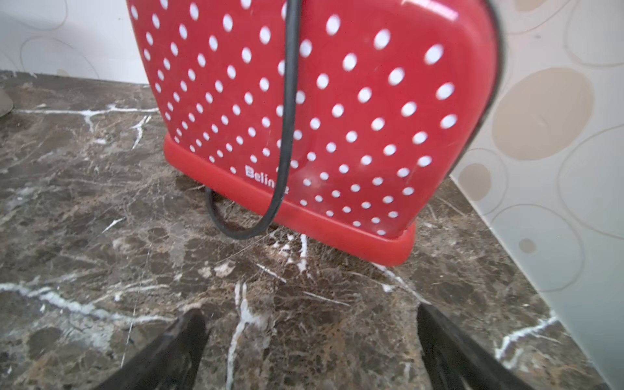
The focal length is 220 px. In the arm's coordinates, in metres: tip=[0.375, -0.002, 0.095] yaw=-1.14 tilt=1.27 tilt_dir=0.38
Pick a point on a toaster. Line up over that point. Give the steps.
Toaster: at (337, 101)
Going straight down, the gripper lands at: (294, 362)
Offset right in the picture ≈ 0.007 m
Offset up in the picture ≈ 0.089 m
Picture right, in the arm's axes = (cos(yaw), sin(yaw)) = (cos(-1.14), sin(-1.14)) = (0.418, -0.909)
Picture up, in the arm's axes = (-sin(yaw), cos(yaw)) = (0.909, 0.418)
Move = offset right · picture right + offset up · picture up = 0.007 · (0.418, -0.909) + 0.089 · (0.909, 0.418) = (0.084, 0.031) m
New position = tip + move = (0.375, -0.002) + (0.084, 0.031) = (0.459, 0.029) m
Distance to move = √(0.084² + 0.031²) = 0.090 m
Lined up to begin with (within 0.02 m)? 0.090 ≥ 0.02, so no
